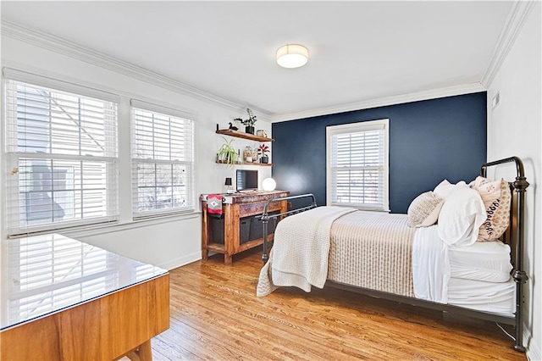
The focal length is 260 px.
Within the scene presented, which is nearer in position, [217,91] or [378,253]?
[378,253]

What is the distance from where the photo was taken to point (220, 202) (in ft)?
11.9

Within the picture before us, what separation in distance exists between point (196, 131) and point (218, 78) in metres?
0.87

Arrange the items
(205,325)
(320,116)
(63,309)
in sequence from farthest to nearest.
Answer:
(320,116)
(205,325)
(63,309)

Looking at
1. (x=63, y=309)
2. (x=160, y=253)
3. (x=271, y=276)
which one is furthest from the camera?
(x=160, y=253)

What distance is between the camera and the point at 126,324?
92 cm

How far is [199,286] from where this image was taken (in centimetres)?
288

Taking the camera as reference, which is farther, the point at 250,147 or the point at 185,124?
the point at 250,147

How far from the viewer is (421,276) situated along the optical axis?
6.73ft

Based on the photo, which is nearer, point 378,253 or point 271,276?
point 378,253

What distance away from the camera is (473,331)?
204 cm

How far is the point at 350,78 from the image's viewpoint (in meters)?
3.26

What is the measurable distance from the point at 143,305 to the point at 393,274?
76.5 inches

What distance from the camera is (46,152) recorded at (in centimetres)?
234

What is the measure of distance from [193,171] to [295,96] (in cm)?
191

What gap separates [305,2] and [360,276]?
2222 millimetres

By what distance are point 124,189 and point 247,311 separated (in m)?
1.88

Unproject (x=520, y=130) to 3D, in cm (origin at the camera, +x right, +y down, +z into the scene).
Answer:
(198, -40, 207)

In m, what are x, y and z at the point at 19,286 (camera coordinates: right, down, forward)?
(-0.90, 0.38, 0.93)

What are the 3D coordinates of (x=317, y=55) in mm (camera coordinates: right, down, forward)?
(465, -1258, 2629)

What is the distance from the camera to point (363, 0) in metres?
1.81

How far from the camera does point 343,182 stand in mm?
4570

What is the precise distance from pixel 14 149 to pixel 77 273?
1.84 meters
